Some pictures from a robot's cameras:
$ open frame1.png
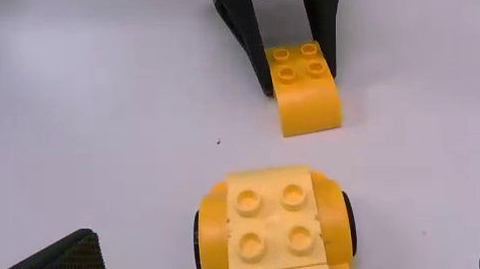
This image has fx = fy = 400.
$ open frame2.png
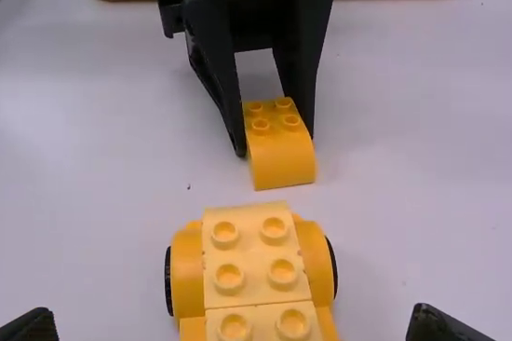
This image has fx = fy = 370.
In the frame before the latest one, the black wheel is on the right.
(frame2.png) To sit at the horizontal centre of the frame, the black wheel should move right.
